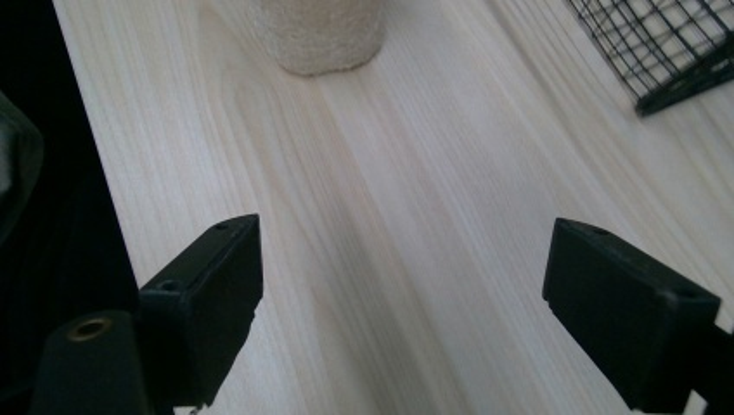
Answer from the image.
Prompt: Which is closer: point (584, 246), point (610, 213)?
Response: point (584, 246)

Prompt: Work out how far point (149, 140) is from the camera's viewpoint. I need it in cm.
Response: 17.5

Prompt: I'd like the distance from the camera to point (270, 30). I need it in cm.
Response: 16.2

Prompt: what is distance between point (149, 140) and point (584, 246)
I need it in cm.
Response: 18.0

